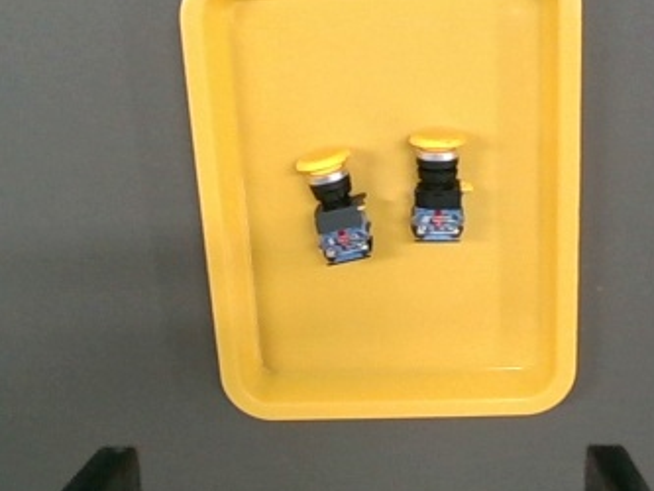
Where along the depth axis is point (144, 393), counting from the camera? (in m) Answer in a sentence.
Relative to the camera, point (144, 393) sits at a depth of 0.635 m.
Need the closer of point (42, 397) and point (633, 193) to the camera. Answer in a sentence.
Measured from the camera, the closer of point (42, 397) and point (633, 193) is point (633, 193).
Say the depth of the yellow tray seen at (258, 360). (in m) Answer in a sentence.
The range from the camera to the yellow tray seen at (258, 360) is 0.604 m.
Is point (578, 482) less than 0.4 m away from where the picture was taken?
no
